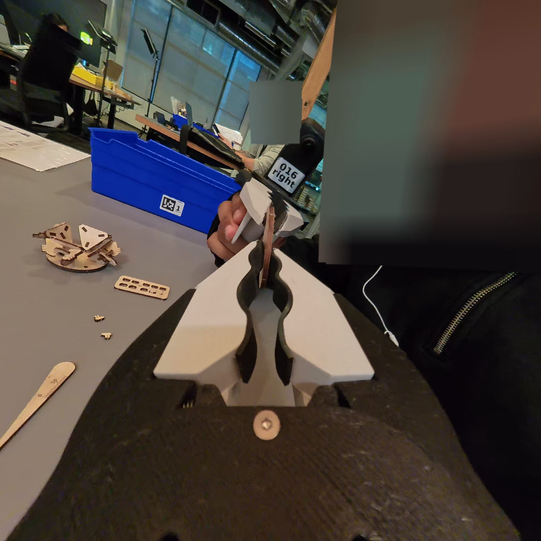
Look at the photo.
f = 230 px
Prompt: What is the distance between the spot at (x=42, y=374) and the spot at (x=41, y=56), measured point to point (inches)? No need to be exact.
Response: 88 inches.

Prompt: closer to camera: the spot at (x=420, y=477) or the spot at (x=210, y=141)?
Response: The spot at (x=420, y=477).

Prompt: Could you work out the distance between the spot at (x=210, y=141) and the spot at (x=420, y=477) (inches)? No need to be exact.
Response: 68 inches.

